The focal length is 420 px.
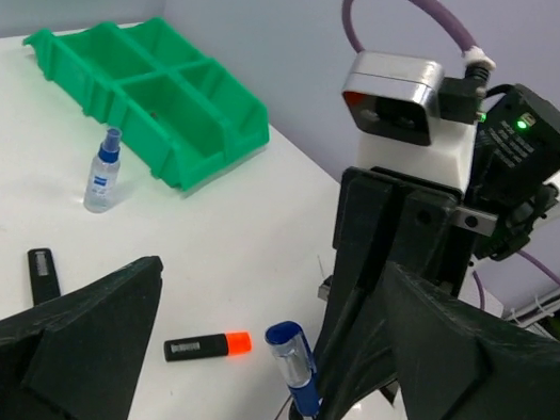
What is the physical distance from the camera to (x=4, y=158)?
1.768ft

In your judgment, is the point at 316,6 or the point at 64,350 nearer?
the point at 64,350

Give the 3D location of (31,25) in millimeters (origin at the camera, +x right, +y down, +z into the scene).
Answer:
(-423, -315, 722)

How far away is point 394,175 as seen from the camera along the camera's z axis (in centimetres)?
21.9

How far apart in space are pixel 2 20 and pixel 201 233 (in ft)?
1.562

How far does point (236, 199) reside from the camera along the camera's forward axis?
0.690 m

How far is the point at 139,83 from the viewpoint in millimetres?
643

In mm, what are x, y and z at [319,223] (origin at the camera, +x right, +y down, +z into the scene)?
(71, 24, 752)

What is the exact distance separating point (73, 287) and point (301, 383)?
0.398m

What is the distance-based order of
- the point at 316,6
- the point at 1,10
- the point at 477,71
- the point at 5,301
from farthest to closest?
the point at 316,6 > the point at 1,10 > the point at 5,301 > the point at 477,71

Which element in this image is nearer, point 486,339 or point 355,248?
point 486,339

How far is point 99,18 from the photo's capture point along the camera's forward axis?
0.831 m

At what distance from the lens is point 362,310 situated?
0.644 ft

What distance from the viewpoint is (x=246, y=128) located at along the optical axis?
0.795 metres

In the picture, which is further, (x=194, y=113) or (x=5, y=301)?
(x=194, y=113)

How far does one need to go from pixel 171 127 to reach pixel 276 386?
0.458m

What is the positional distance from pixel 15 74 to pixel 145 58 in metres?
0.194

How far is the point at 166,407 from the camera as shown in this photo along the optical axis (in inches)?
17.07

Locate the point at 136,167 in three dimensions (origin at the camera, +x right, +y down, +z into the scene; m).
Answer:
(-0.216, -0.063, 0.634)

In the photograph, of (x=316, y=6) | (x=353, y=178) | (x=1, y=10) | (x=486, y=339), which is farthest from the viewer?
(x=316, y=6)

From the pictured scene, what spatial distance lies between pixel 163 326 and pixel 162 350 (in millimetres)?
29

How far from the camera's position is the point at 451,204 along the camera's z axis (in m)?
0.191

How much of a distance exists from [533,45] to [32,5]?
2.625 ft
